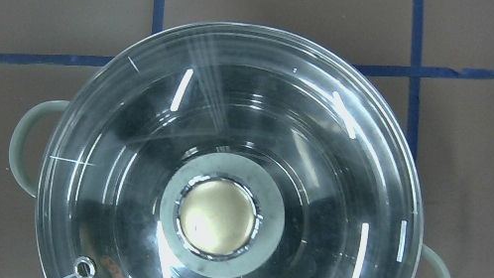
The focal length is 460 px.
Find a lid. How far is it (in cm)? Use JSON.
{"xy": [230, 220], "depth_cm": 23.1}
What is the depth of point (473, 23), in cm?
41.6
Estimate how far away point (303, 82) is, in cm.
30.2
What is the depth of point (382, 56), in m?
0.419
